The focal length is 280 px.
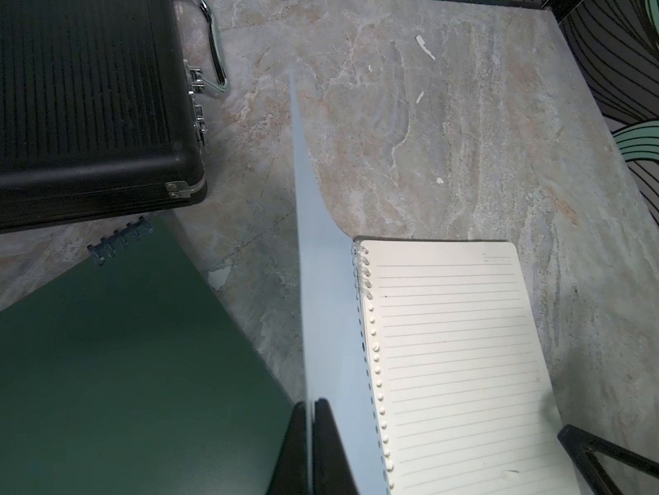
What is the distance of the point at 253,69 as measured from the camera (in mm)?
280

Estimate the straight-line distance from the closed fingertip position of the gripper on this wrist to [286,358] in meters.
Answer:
0.127

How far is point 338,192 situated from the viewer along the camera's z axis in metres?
0.268

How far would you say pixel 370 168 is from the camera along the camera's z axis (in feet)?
0.938

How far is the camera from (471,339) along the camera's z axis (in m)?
0.263

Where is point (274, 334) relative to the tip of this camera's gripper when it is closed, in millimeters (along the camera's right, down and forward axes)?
(-38, 13, 122)

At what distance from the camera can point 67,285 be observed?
0.601 ft

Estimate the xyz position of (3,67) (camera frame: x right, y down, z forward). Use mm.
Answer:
(-202, -104, 159)

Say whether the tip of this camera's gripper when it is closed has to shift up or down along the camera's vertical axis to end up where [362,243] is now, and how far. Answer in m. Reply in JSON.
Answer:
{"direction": "up", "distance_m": 0.054}

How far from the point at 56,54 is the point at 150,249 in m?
0.129

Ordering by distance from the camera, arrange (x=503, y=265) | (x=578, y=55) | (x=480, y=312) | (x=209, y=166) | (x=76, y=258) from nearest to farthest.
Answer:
(x=76, y=258)
(x=209, y=166)
(x=480, y=312)
(x=503, y=265)
(x=578, y=55)

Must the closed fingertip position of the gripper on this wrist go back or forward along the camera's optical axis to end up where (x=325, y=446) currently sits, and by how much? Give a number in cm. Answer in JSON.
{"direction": "back", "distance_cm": 2.4}

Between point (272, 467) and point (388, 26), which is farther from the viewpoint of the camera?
point (388, 26)

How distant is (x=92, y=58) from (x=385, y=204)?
9.77 inches

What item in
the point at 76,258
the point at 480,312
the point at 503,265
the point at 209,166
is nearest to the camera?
the point at 76,258

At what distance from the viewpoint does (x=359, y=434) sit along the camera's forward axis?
0.683 feet

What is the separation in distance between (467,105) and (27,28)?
40.8cm

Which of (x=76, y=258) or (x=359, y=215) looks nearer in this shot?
(x=76, y=258)

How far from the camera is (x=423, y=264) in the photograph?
271mm

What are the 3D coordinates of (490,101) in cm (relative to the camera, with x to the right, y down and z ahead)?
(20.2, -17.2, 36.6)

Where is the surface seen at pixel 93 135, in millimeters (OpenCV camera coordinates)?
(-146, -65, 162)

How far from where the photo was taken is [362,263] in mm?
254

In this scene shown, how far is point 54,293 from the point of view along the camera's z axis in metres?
0.180

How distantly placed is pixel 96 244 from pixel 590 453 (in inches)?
16.55

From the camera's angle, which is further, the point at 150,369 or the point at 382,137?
the point at 382,137

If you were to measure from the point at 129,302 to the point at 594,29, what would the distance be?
0.712 m

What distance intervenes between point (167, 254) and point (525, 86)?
0.482m
